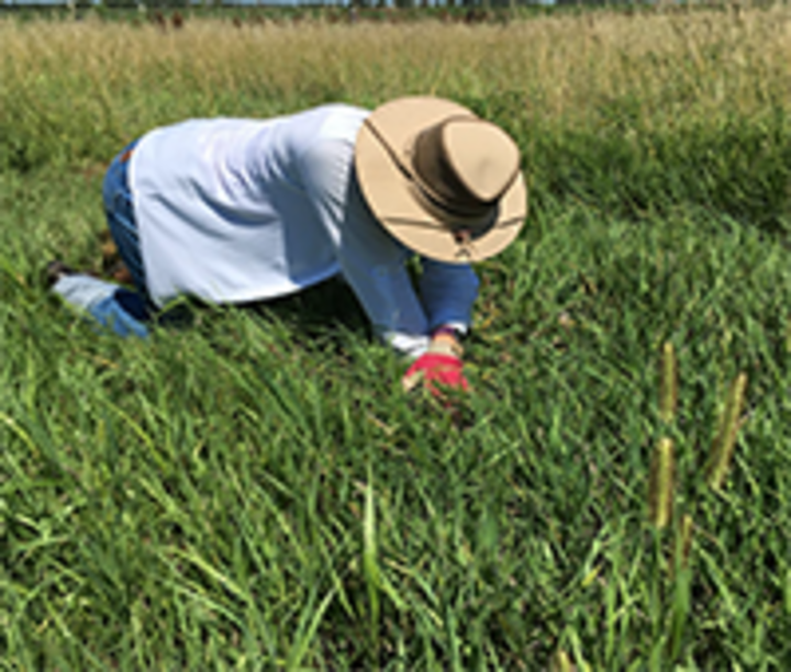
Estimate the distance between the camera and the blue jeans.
~7 ft
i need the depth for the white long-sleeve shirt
~7 ft
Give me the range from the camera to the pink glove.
~6 ft
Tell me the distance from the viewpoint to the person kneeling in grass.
~7 ft
